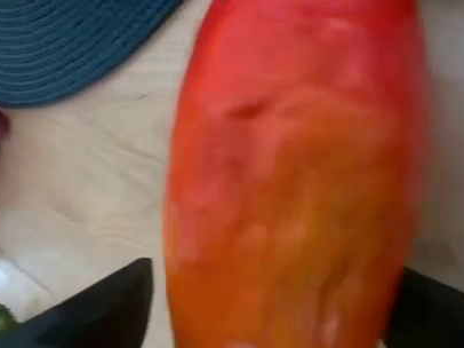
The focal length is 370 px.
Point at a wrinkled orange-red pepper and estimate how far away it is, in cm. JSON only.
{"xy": [301, 136], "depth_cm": 6.9}
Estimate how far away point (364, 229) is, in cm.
7.0
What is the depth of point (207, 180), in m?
0.075
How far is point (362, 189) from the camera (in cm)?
6.9
